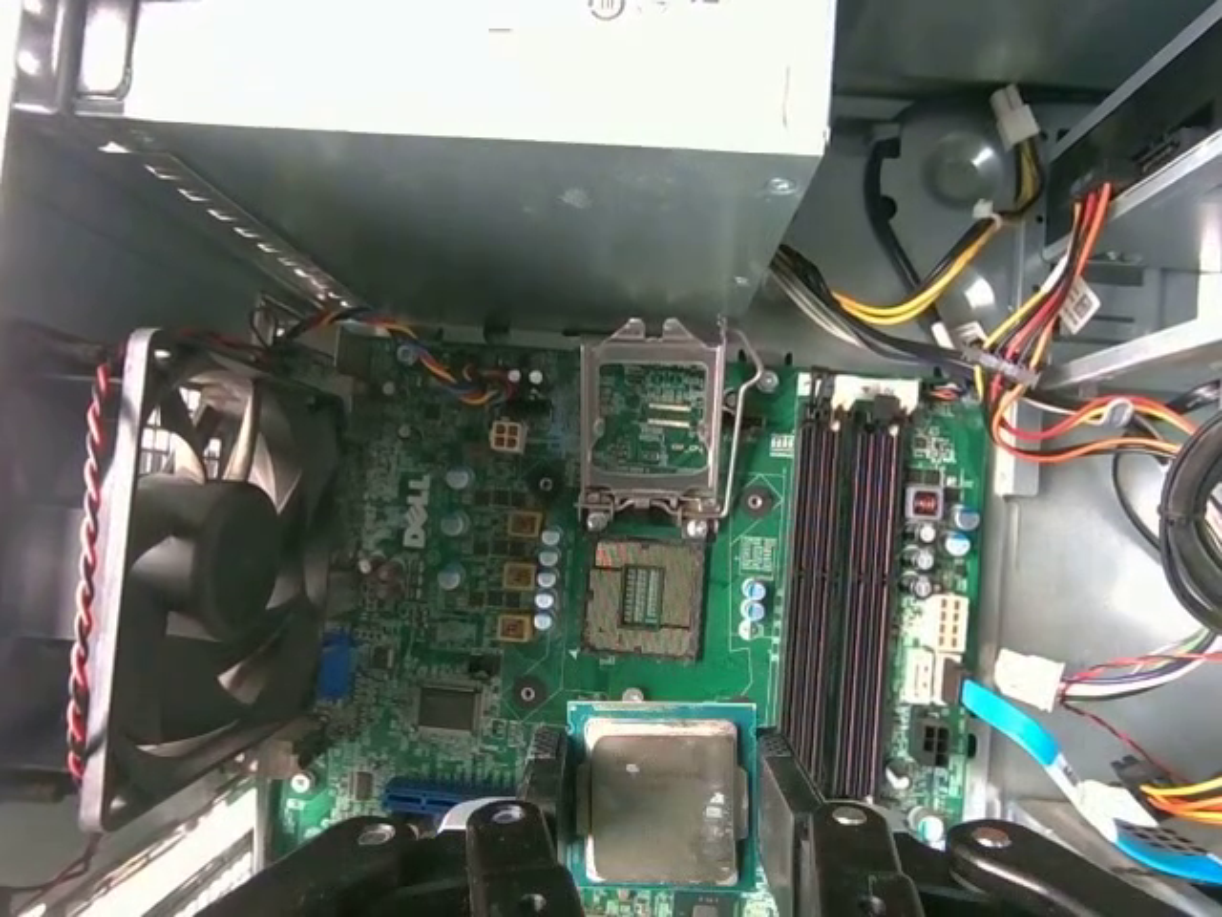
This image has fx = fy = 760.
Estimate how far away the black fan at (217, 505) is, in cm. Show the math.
Physical span ≈ 9.6 cm
Endpoints: (193, 780), (231, 354)
Span in pixels = √((231 − 193)² + (780 − 354)²) = 428 px
Depth = focal length × physical span ÷ span in pixels = 760 × 9.6 ÷ 428 = 17.0 cm
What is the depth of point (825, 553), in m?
0.263
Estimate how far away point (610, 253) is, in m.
0.194
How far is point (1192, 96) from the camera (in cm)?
20.0
